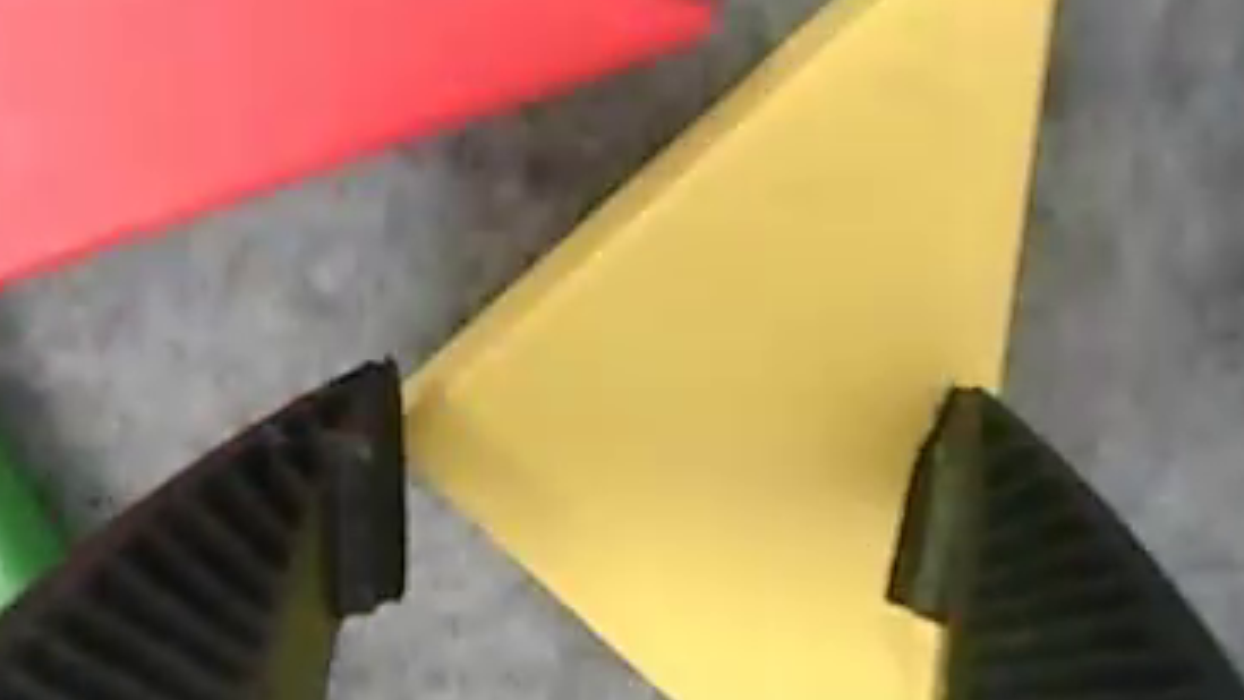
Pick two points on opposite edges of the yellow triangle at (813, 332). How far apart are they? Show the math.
True span ≈ 3.9 cm
Edges: (524, 278), (1002, 368)
Span in the image = √((1002 − 524)² + (368 − 278)²) = 486 px
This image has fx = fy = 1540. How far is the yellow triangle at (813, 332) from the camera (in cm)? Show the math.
Distance = focal length × true span / span in the image = 1540 × 3.9 / 486 = 12.4 cm
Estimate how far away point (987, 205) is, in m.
0.120
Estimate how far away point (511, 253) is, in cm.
12.8
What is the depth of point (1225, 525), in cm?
13.6
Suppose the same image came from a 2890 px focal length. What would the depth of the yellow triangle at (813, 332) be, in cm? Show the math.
Distance = focal length × true span / span in the image = 2890 × 3.9 / 486 = 23.2 cm
